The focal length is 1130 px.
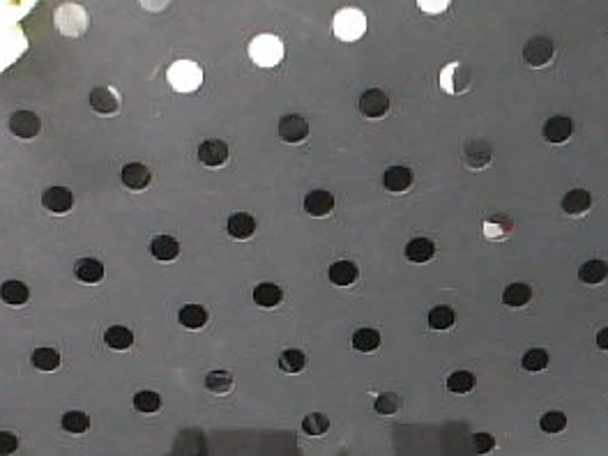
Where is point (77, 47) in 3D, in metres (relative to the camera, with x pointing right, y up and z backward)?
(-0.040, 0.032, -0.203)

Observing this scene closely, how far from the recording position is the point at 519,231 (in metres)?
0.217

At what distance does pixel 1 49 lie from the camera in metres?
0.192

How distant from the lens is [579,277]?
22.2 cm

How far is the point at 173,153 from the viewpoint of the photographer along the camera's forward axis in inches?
8.29

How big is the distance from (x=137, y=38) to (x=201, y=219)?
3.7cm

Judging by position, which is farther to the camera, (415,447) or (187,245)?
(187,245)

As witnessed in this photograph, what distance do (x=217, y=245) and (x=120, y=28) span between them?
45 mm

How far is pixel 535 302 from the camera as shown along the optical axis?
22.4cm

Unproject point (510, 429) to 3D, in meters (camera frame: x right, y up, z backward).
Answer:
(0.043, -0.042, -0.236)

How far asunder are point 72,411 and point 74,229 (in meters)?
0.044

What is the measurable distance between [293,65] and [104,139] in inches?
1.48

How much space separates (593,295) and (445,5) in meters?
0.065

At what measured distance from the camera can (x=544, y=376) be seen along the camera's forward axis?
0.231m

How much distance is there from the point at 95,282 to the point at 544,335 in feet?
0.293

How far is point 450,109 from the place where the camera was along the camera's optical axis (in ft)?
0.681

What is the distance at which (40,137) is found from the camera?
8.23 inches

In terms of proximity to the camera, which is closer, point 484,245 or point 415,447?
point 415,447

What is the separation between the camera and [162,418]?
0.233m

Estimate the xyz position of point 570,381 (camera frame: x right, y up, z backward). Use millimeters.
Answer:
(54, -31, -231)
